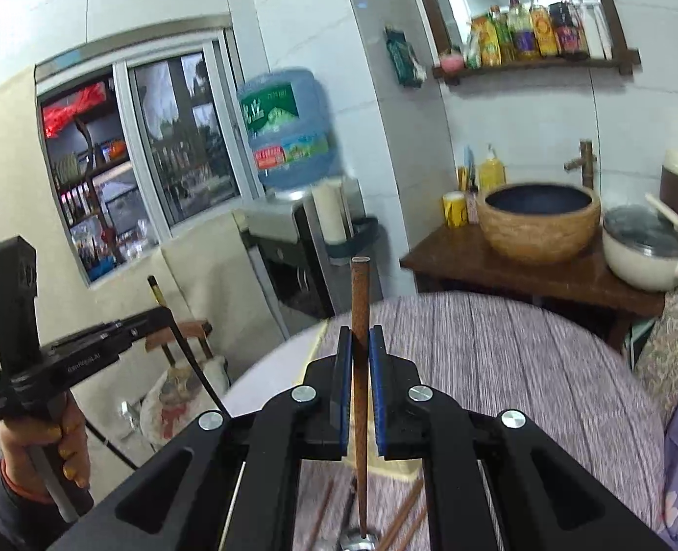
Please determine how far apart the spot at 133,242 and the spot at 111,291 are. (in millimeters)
About 256 mm.
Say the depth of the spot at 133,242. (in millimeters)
About 960 mm.
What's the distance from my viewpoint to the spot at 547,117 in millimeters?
About 726 mm.
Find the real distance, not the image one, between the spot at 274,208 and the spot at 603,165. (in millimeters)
About 1107 mm.
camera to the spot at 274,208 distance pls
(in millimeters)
About 900 mm.
